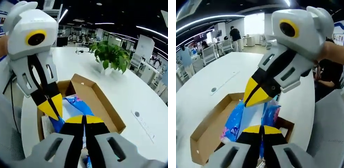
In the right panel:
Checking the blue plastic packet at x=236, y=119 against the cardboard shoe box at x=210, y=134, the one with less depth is the blue plastic packet.
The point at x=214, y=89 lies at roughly 0.429 m from the camera.
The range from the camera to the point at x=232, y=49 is 2.864 m.
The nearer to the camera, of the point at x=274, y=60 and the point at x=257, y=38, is the point at x=274, y=60.
